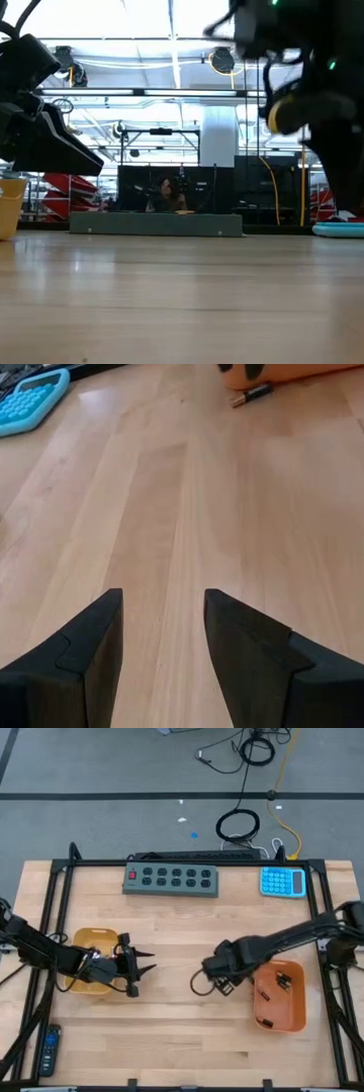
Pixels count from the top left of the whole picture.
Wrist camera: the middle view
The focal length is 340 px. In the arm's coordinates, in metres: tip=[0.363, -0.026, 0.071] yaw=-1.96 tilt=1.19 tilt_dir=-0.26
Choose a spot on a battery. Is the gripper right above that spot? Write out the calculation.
Battery: at (253, 394)
Where the gripper would land: (216, 699)
Error right in the image ≈ 0.088 m
Error up in the image ≈ 0.280 m
Image right, in the arm's axes = (cos(yaw), sin(yaw)) = (cos(-1.96), sin(-1.96)) = (-0.379, -0.925)
Image up, in the arm's axes = (-sin(yaw), cos(yaw)) = (0.925, -0.379)
Move = error right × image right + error up × image up = 0.088 × (-0.379, -0.925) + 0.280 × (0.925, -0.379) = (0.226, -0.188) m
New position = tip + move = (0.363, -0.026) + (0.226, -0.188) = (0.589, -0.214) m
Length of the move = √(0.226² + (-0.188)²) = 0.294 m
Lined up (within 0.02 m)? 0.294 ≥ 0.02, so no
